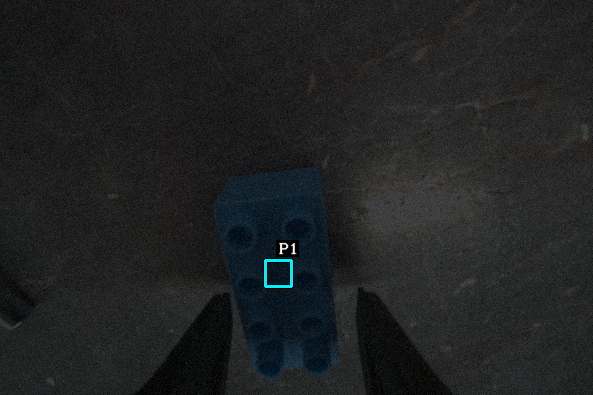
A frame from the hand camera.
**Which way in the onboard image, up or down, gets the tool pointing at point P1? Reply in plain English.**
For the jaws to point directly at point P1, the camera frame direction is up.

